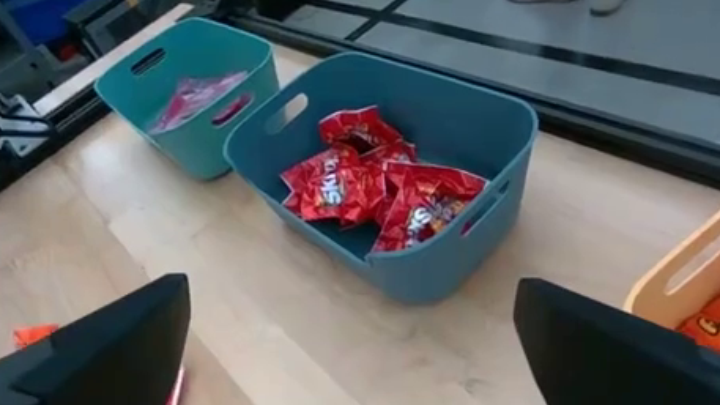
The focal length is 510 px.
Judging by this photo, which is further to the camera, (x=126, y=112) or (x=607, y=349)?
(x=126, y=112)

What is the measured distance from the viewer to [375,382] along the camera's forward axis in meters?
0.32

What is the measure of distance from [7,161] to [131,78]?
0.643 ft

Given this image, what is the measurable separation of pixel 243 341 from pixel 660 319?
0.25 m

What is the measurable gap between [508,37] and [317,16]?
1047mm

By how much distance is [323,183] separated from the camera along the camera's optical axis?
37.2cm

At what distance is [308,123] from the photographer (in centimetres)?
43.9

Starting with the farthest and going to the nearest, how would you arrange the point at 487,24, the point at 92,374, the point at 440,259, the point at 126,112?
1. the point at 487,24
2. the point at 126,112
3. the point at 440,259
4. the point at 92,374

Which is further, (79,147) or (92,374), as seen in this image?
(79,147)

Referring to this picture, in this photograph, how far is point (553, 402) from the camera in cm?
9.7

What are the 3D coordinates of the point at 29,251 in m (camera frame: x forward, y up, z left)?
(0.495, -0.051, 0.344)

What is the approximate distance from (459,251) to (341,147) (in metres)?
0.17

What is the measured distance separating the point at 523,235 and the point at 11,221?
53.8cm

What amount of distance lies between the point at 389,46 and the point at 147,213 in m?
1.91

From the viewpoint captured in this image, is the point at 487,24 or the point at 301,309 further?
the point at 487,24

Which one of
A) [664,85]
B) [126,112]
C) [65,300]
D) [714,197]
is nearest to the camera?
[714,197]

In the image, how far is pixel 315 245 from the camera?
39.1cm

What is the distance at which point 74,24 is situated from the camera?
2.05m

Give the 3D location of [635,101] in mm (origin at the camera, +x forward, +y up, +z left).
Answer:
(1620, 304, -824)

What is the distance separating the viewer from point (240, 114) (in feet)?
1.51

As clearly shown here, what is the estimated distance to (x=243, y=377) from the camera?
338 millimetres

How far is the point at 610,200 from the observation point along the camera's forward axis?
36.2cm

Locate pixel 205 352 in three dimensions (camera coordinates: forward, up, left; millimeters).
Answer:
(358, -108, 112)
